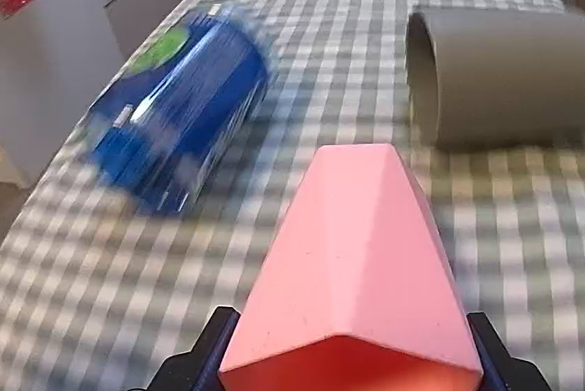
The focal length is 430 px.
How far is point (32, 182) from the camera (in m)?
1.010
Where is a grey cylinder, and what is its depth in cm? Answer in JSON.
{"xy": [493, 77], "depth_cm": 17.6}
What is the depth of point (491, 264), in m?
0.172
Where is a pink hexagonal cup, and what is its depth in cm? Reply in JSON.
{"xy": [350, 352], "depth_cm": 8.5}
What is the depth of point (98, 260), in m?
0.187
